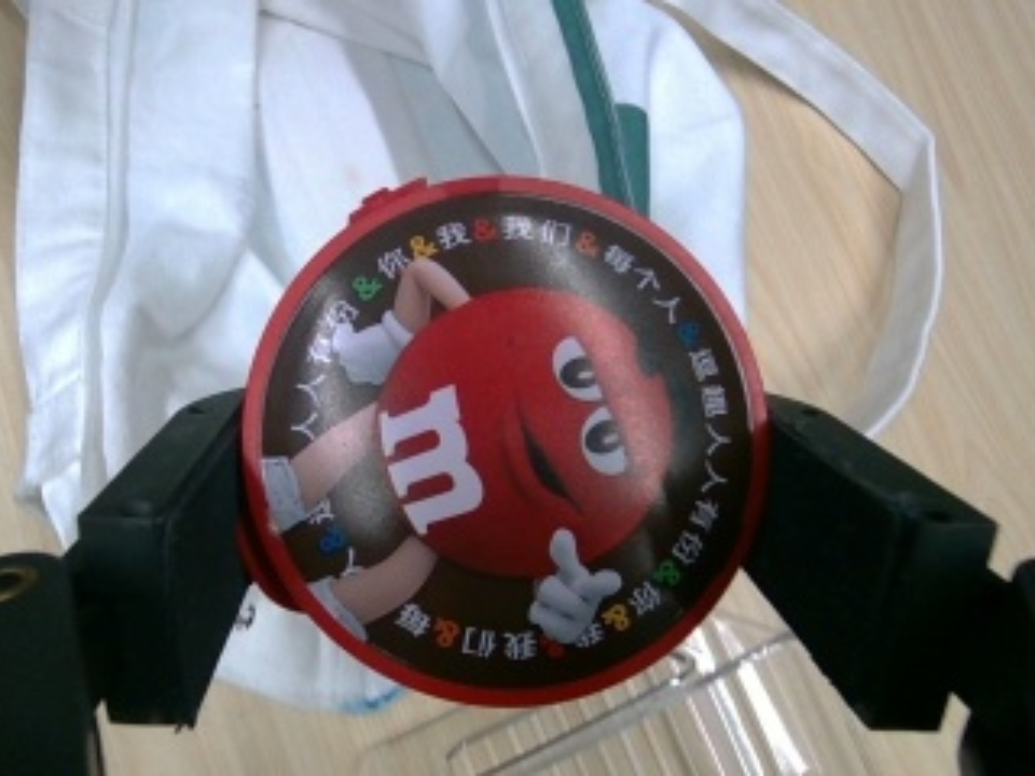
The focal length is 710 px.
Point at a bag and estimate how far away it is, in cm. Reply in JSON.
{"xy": [228, 118], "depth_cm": 28.6}
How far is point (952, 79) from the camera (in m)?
0.345
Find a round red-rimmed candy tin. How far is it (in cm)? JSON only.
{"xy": [509, 444], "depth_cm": 8.5}
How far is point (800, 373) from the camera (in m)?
0.314
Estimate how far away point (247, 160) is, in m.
0.281
